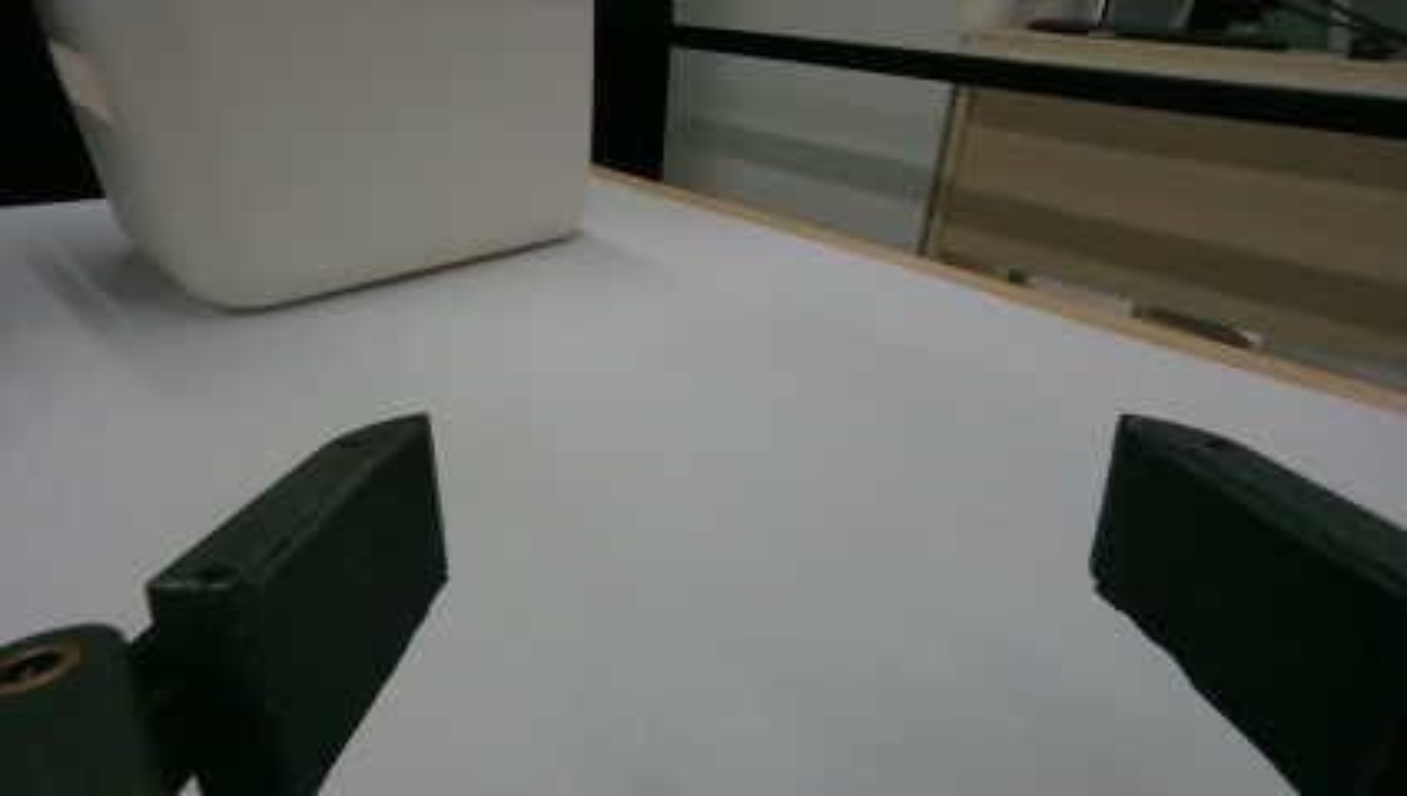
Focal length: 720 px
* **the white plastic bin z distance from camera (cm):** 32
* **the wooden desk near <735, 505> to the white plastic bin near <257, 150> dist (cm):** 27
